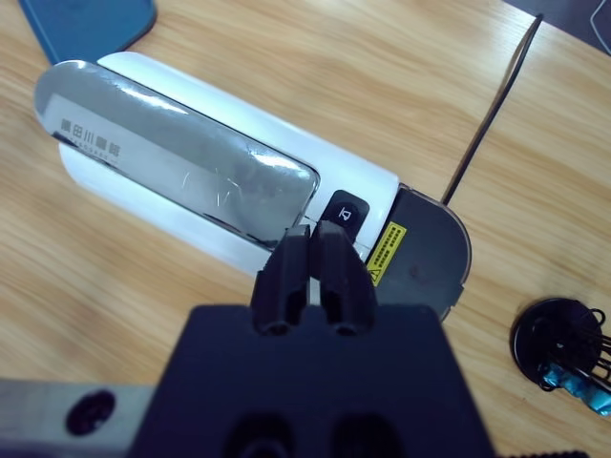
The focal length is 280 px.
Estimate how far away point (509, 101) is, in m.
0.347
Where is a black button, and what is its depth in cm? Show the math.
Pixel: (347, 210)
Edges: (327, 204), (362, 223)
Apparent size = √((362 - 327)² + (223 - 204)²) = 40 px
Actual size ≈ 2.0 cm
Depth = focal length · actual size / apparent size = 280 · 2.0 / 40 = 14.0 cm
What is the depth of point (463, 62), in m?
0.351
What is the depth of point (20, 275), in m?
0.398
